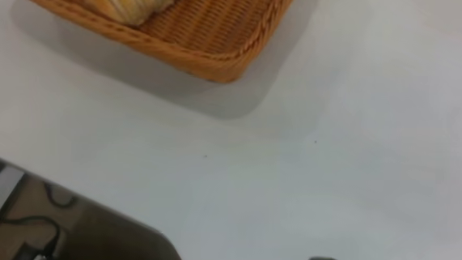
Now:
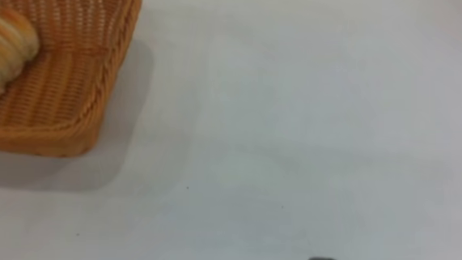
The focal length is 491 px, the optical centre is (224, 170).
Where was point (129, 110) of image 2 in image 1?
[281, 49]
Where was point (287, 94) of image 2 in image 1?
[447, 71]
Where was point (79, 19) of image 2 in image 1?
out of view
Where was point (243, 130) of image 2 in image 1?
[389, 98]
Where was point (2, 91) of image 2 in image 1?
[172, 2]
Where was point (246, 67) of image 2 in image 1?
[411, 31]
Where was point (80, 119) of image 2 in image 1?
[240, 54]
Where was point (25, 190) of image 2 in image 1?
[171, 102]
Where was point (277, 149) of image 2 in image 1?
[419, 127]
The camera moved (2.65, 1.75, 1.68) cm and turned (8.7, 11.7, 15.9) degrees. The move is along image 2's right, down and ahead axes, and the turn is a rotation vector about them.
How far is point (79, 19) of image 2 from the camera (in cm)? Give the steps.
Match in image 1: out of view, so can't triangulate
Depth by eye ≈ 51.7 cm
